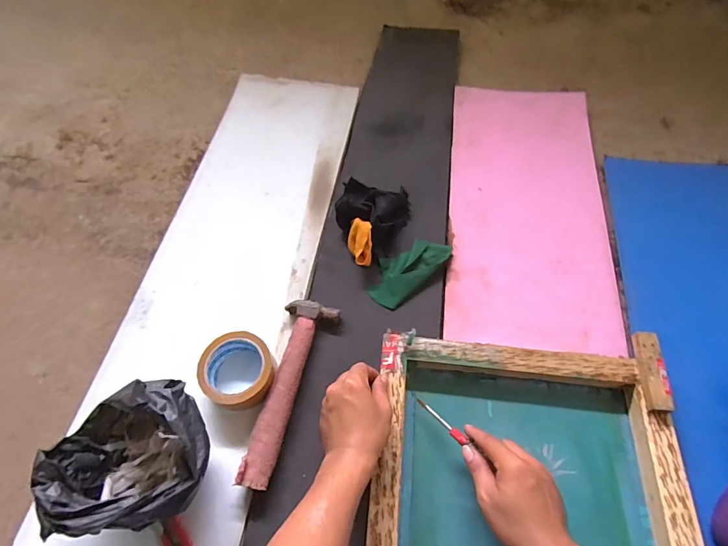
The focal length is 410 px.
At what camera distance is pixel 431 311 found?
645 millimetres

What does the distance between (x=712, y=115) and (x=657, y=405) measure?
683 millimetres

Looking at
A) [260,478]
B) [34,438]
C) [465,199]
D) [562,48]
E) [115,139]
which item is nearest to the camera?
[260,478]

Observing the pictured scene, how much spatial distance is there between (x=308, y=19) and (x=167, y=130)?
0.482 meters

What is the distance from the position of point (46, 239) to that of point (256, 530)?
2.032ft

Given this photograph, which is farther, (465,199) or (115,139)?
(115,139)

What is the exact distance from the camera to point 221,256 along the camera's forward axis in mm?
703

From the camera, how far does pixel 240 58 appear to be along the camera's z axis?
0.960m

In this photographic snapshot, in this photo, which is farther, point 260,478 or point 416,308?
point 416,308

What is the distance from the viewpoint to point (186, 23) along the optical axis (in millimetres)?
1028

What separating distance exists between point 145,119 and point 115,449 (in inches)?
26.65

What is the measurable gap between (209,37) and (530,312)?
966 millimetres

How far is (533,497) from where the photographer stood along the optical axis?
0.416 metres

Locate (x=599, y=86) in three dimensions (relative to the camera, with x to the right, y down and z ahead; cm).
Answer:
(52.1, -41.2, 91.0)

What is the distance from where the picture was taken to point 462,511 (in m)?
0.512

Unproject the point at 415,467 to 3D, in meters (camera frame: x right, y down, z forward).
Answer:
(0.067, 0.254, 0.538)

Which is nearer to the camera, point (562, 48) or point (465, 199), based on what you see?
point (465, 199)

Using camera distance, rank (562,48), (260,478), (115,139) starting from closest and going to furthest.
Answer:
(260,478), (115,139), (562,48)

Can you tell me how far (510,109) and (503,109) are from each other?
14mm

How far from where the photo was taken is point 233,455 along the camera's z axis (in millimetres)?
554

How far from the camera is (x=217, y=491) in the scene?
529 mm

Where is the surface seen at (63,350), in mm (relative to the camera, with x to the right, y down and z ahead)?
(-463, 119, 633)

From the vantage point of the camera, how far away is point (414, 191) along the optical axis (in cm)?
76.0
